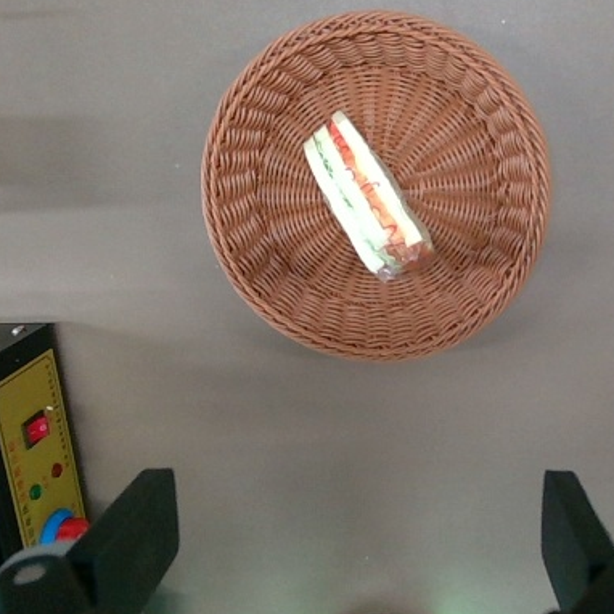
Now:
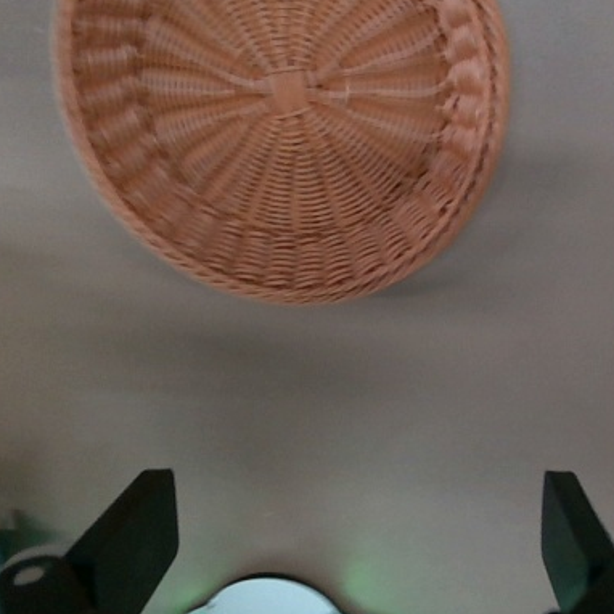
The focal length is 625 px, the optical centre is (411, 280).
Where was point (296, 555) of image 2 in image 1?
[393, 595]
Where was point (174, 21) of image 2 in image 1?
[283, 149]
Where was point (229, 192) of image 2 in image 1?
[330, 275]
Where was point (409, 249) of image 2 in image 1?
[482, 307]
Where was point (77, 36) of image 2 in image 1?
[219, 167]
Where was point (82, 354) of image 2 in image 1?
[205, 425]
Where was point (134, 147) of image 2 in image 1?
[257, 246]
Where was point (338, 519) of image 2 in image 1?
[429, 557]
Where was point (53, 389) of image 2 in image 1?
[179, 459]
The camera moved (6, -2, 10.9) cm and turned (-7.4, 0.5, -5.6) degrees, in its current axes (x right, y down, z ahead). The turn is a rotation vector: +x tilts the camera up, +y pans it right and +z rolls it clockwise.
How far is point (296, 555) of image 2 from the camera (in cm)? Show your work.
Same point in image 1: (393, 595)
Lens distortion: small
With the camera's turn undone = (393, 595) rotated by (7.4, -0.5, 5.6) degrees = (363, 496)
Disparity in x = 363 - 296 = 67 px
Pixels from centre = 363 - 411 = -48 px
Depth = (focal length * move right - pixels from centre * move ahead) / disparity = (625 * 6 - (-48) * 10.9) / 67 = (3750 - (-523.2)) / 67 = 4273.2 / 67 = 63.8 cm
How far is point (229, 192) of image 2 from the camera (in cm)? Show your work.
Same point in image 1: (330, 275)
Lens distortion: small
With the camera's turn undone = (330, 275) rotated by (7.4, -0.5, 5.6) degrees = (328, 186)
Disparity in x = 328 - 229 = 99 px
Pixels from centre = 328 - 411 = -83 px
Depth = (focal length * move right - pixels from centre * move ahead) / disparity = (625 * 6 - (-83) * 10.9) / 99 = (3750 - (-904.7)) / 99 = 4654.7 / 99 = 47.0 cm
